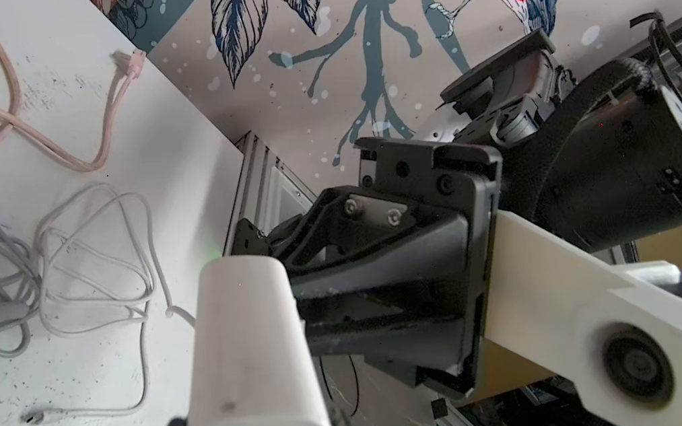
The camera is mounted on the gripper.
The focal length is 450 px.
Operator: Report the depth value at point 266,373.
Robot: 87 mm
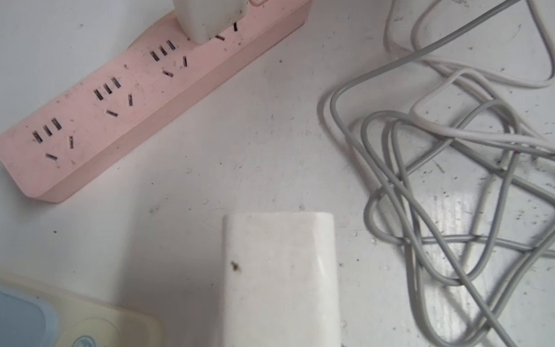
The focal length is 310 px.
Operator: Report the depth value at point 210,66.
Robot: 207 mm
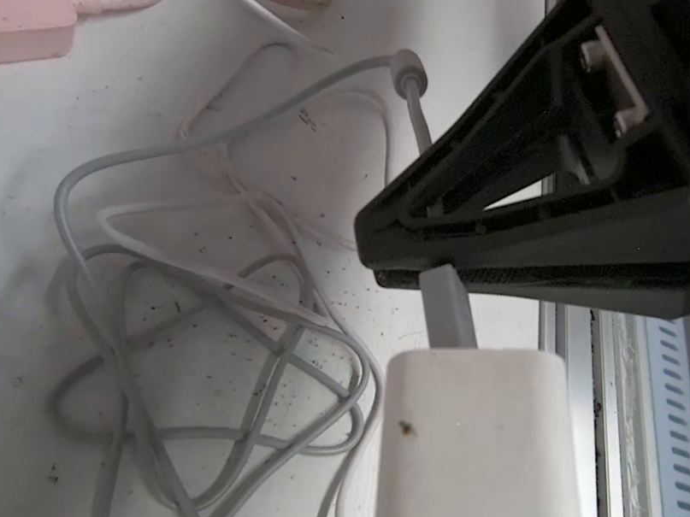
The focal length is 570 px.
Operator: Report the depth value at point 201,328.
Robot: 297 mm
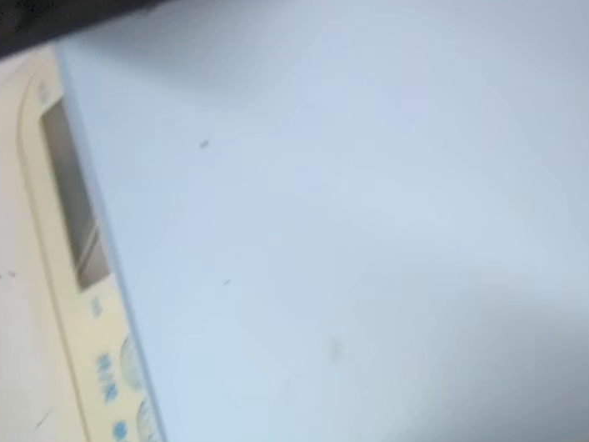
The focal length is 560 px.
Operator: Report the depth value at point 333,290.
Robot: 107 mm
